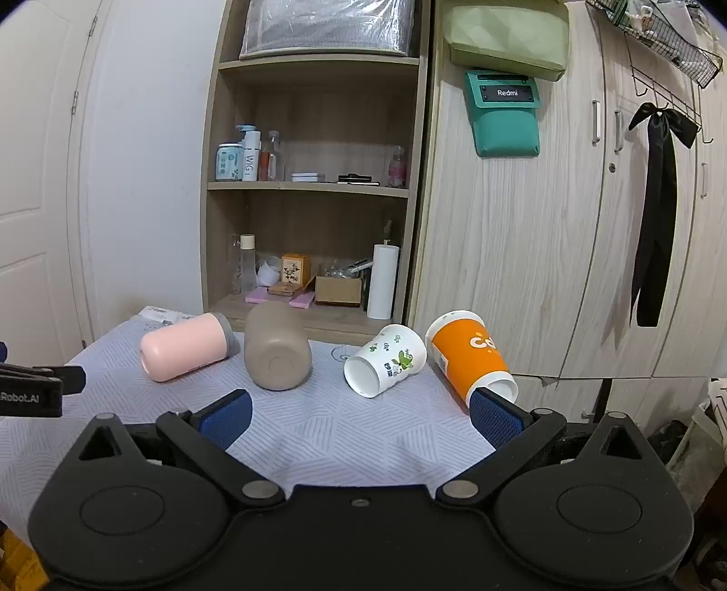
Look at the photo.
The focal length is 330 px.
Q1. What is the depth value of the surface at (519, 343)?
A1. 66.5 cm.

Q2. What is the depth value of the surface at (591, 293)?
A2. 61.0 cm.

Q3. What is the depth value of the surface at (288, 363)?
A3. 34.1 cm.

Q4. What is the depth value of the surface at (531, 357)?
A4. 67.4 cm.

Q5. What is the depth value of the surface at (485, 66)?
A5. 45.0 cm.

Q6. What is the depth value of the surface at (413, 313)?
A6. 67.5 cm.

